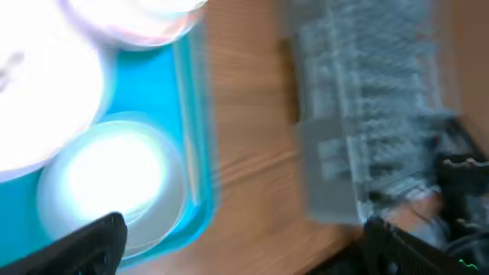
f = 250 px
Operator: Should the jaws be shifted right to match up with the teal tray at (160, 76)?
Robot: no
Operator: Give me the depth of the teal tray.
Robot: 0.295 meters
